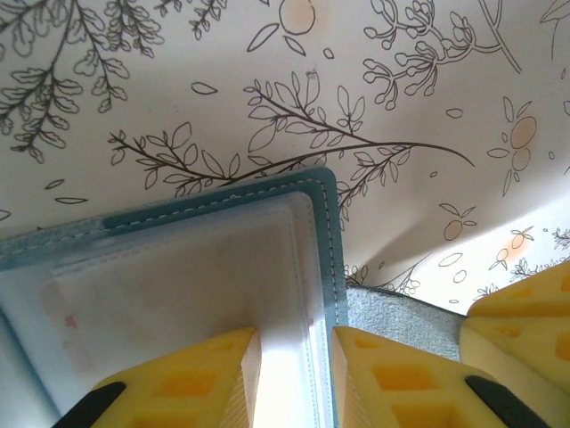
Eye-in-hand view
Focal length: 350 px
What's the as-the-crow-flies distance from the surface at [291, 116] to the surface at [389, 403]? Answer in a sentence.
The direct distance between the surface at [291, 116] and the surface at [389, 403] works out to 6.6cm.
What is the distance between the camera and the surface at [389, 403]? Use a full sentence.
The distance from the camera to the surface at [389, 403] comes out to 5.6cm.
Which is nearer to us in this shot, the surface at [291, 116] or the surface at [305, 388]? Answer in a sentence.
Out of the surface at [291, 116] and the surface at [305, 388], closest to the camera is the surface at [291, 116].
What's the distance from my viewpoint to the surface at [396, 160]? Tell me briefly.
Measured from the camera, the surface at [396, 160] is 10.5cm away.
